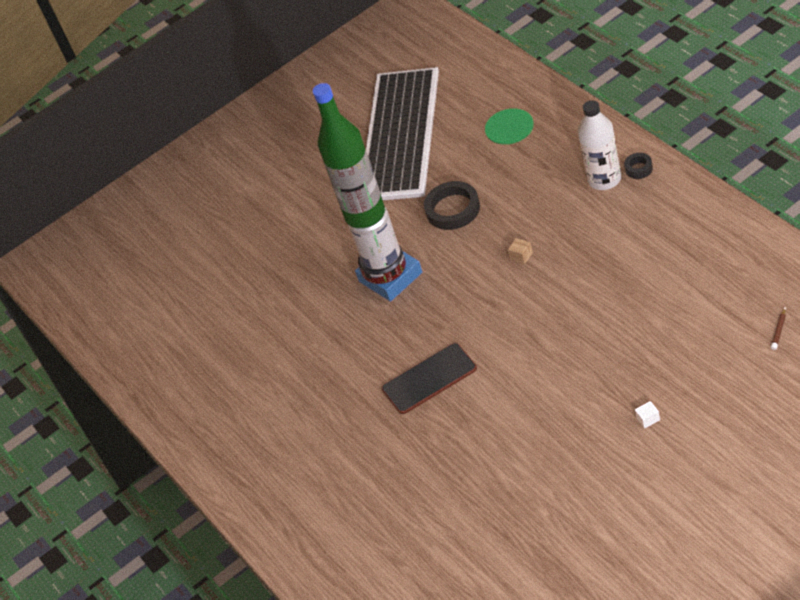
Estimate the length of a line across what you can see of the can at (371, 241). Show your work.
Real span ≈ 7.2 cm
Endpoints: (356, 247), (394, 234)
Span in the image = √((394 − 356)² + (247 − 234)²) = 40 px
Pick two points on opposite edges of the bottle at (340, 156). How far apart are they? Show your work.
Real span ≈ 7.2 cm
Endpoints: (324, 162), (364, 148)
Span in the image = √((364 − 324)² + (162 − 148)²) = 42 px
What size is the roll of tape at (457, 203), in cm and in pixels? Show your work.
Real span ≈ 10.2 cm
Endpoints: (426, 214), (477, 197)
Span in the image = √((477 − 426)² + (214 − 197)²) = 54 px
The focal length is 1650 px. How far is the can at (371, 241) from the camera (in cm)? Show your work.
Depth = focal length × real span / span in the image = 1650 × 7.2 / 40 = 297.0 cm
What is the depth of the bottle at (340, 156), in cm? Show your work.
Depth = focal length × real span / span in the image = 1650 × 7.2 / 42 = 282.9 cm
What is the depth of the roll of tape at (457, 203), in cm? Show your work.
Depth = focal length × real span / span in the image = 1650 × 10.2 / 54 = 311.7 cm
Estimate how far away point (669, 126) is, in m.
4.312
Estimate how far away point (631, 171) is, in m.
3.084
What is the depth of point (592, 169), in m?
3.062
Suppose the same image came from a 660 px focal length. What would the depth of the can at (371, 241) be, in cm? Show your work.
Depth = focal length × real span / span in the image = 660 × 7.2 / 40 = 118.8 cm
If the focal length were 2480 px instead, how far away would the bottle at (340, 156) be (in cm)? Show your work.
Depth = focal length × real span / span in the image = 2480 × 7.2 / 42 = 425.1 cm
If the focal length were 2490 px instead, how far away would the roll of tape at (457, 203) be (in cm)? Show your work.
Depth = focal length × real span / span in the image = 2490 × 10.2 / 54 = 470.3 cm
